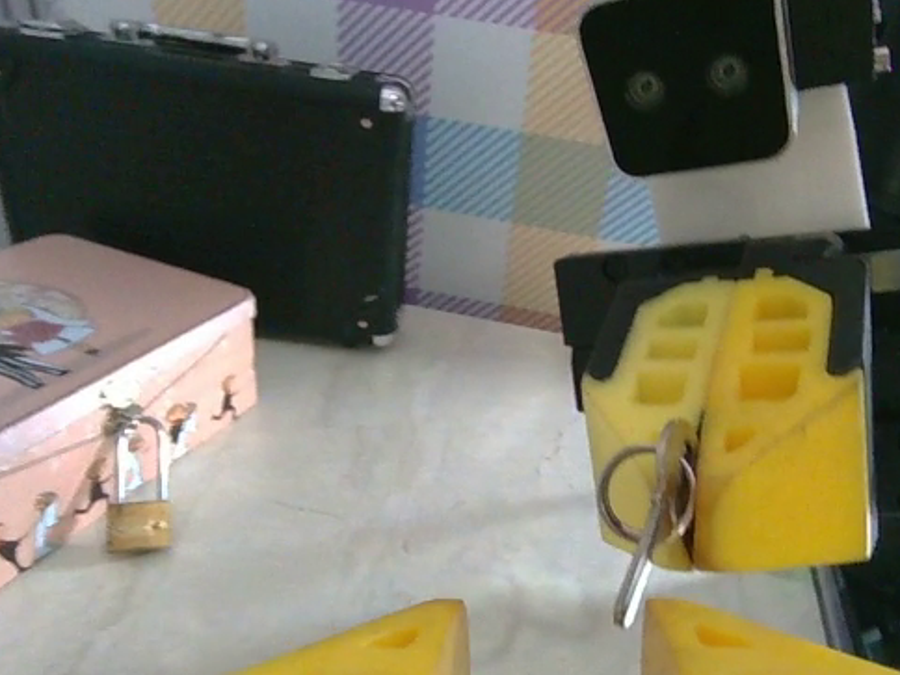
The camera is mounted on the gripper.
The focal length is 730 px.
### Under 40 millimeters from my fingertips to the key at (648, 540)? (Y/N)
Y

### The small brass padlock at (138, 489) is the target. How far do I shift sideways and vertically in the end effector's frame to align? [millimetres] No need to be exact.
You'd move 245 millimeters left and 185 millimeters down.

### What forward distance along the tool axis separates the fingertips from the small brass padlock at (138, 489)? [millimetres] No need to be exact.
Something like 289 millimeters.

